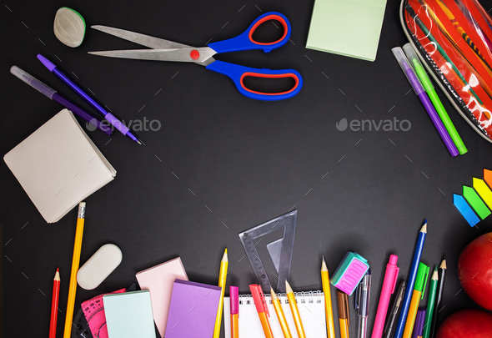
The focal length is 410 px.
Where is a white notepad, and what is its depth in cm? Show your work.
Position in the image: (58, 166)
Opposite edges: (58, 113), (59, 219)
Size in the image = √((59 - 58)² + (219 - 113)²) = 106 px
Physical size ≈ 11.0 cm
Distance from the camera = focal length × physical size / size in the image = 410 × 11.0 / 106 = 42.5 cm
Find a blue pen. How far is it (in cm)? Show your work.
Position in the image: (88, 99)
Opposite edges: (37, 55), (141, 143)
Size in the image = √((141 - 37)² + (143 - 55)²) = 136 px
Physical size ≈ 14.2 cm
Distance from the camera = focal length × physical size / size in the image = 410 × 14.2 / 136 = 42.8 cm
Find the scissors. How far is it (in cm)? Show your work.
Position in the image: (212, 50)
Opposite edges: (92, 27), (300, 75)
Size in the image = √((300 - 92)² + (75 - 27)²) = 213 px
Physical size ≈ 22.5 cm
Distance from the camera = focal length × physical size / size in the image = 410 × 22.5 / 213 = 43.3 cm
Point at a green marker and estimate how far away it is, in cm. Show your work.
Position in the image: (434, 98)
Opposite edges: (405, 44), (464, 153)
Size in the image = √((464 - 405)² + (153 - 44)²) = 124 px
Physical size ≈ 13.4 cm
Distance from the camera = focal length × physical size / size in the image = 410 × 13.4 / 124 = 44.3 cm
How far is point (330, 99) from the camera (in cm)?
45.3
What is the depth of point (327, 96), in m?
0.452
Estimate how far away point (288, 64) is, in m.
0.450
